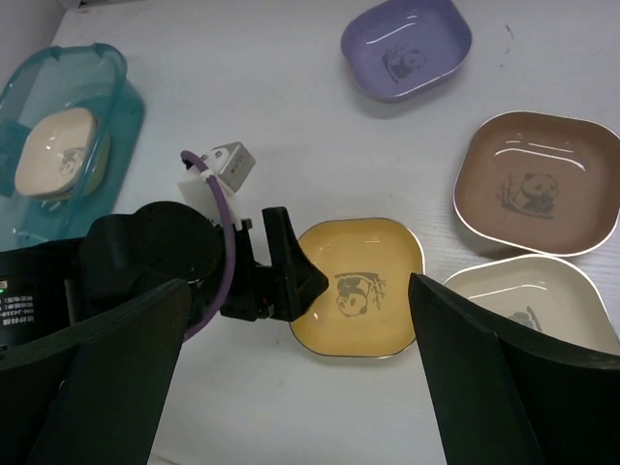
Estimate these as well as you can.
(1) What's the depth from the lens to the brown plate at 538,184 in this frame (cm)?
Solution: Approximately 39.5 cm
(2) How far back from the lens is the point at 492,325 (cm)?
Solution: Approximately 9.0 cm
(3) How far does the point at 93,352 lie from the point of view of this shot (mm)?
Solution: Approximately 84 mm
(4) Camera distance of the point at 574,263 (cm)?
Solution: Approximately 36.6 cm
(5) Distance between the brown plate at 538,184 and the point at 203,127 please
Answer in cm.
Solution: Approximately 44.4 cm
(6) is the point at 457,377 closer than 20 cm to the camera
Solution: Yes
